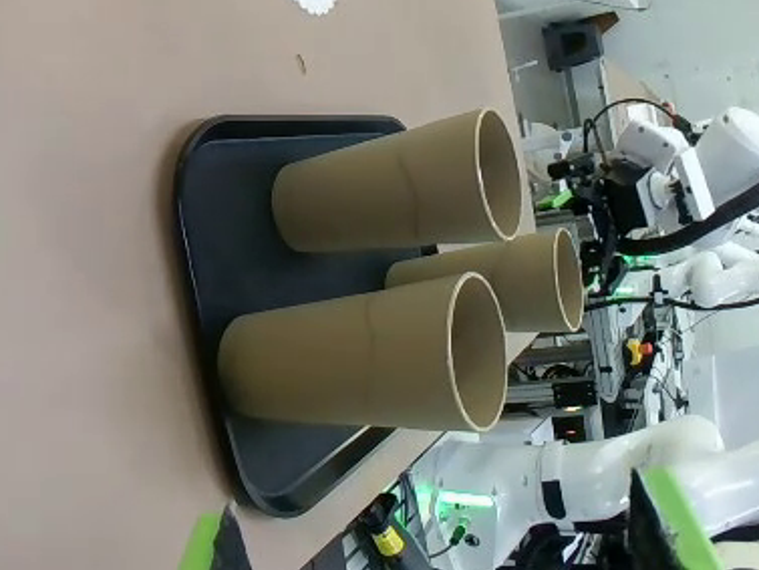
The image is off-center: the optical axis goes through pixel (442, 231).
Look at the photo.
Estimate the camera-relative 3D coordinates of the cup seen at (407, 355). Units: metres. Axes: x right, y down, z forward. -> [-0.019, 0.062, 0.362]
